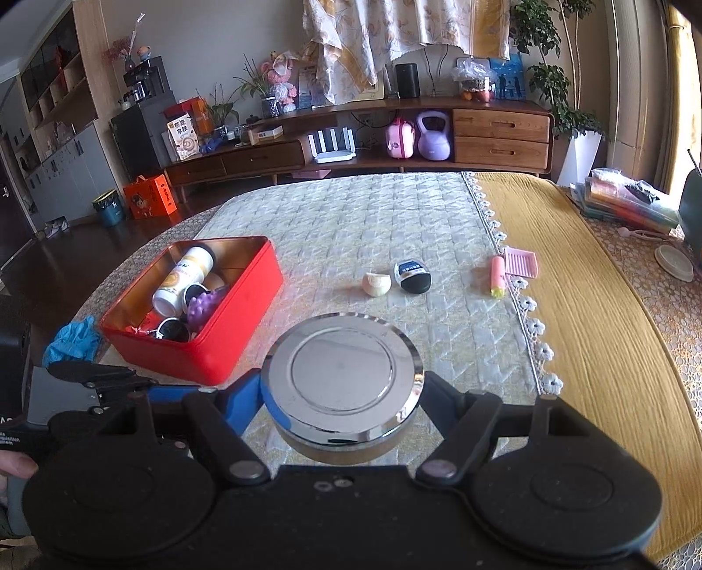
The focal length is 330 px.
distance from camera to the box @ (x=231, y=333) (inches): 12.4
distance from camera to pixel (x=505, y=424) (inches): 3.1
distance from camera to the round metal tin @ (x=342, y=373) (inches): 4.4
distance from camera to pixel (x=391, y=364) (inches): 4.5
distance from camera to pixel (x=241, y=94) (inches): 72.3
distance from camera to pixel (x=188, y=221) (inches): 26.2
